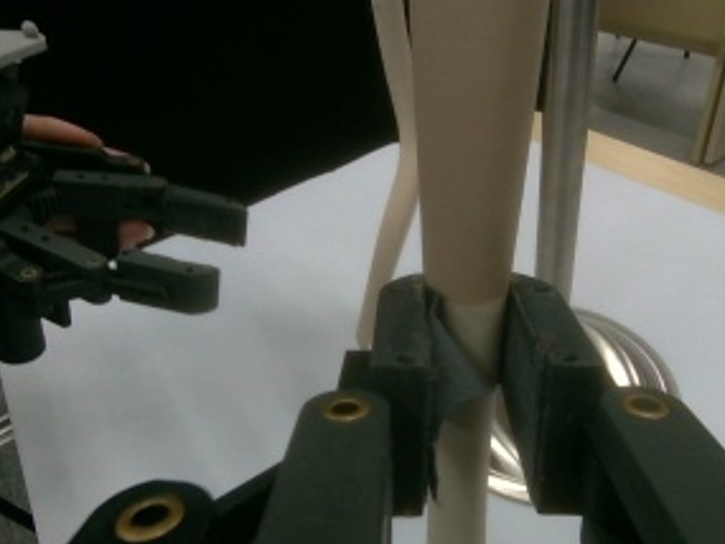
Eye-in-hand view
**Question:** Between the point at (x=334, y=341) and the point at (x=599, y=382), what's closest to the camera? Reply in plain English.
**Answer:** Between the point at (x=334, y=341) and the point at (x=599, y=382), the one more in the foreground is the point at (x=599, y=382).

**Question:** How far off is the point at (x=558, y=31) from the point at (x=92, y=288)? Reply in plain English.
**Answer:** A string stretched from the point at (x=92, y=288) to the point at (x=558, y=31) would measure 21 centimeters.

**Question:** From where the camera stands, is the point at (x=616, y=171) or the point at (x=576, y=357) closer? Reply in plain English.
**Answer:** Of the point at (x=616, y=171) and the point at (x=576, y=357), the camera is closer to the point at (x=576, y=357).

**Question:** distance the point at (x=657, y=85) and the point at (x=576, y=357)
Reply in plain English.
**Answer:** distance from the point at (x=657, y=85) to the point at (x=576, y=357) is roughly 215 centimeters

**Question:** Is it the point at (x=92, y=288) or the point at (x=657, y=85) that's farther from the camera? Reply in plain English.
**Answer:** Of the point at (x=92, y=288) and the point at (x=657, y=85), the more remote from the camera is the point at (x=657, y=85).

